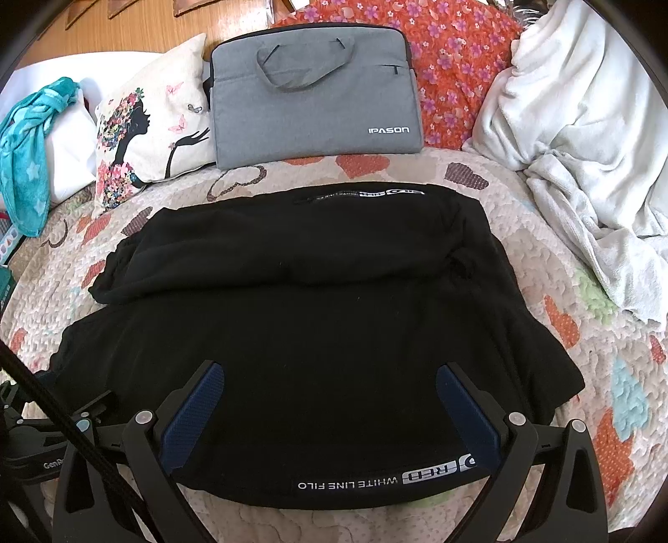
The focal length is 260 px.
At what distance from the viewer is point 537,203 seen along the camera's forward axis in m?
0.28

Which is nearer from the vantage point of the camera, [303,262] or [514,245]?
[303,262]

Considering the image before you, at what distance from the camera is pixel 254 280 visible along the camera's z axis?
212mm

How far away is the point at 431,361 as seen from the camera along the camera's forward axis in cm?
16.6

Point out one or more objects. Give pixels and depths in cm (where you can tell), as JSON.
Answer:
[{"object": "orange floral pillow", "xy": [459, 54]}, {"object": "grey laptop bag", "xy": [313, 109], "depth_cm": 36.3}, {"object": "pants", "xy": [313, 313], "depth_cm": 19.7}, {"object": "printed cushion", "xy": [142, 146], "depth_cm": 35.2}, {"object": "white blanket", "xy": [585, 146]}]

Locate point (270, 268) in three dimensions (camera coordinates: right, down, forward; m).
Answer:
(-0.049, -0.016, 0.213)

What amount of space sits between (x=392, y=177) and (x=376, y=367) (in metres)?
0.28

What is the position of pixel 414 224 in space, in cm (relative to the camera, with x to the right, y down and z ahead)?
(8.7, -6.5, 24.8)

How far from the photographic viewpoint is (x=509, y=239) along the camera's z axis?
0.822 feet

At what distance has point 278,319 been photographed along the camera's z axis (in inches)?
7.62

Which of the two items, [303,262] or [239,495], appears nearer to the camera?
[239,495]

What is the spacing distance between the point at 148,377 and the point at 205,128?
0.44 meters

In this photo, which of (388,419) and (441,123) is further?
(441,123)

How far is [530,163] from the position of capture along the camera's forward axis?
32.5cm

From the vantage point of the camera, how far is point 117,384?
15.2 centimetres

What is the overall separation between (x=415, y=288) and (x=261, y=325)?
12.6 cm

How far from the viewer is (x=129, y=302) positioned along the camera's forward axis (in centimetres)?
21.3

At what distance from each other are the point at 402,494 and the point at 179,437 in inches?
5.05
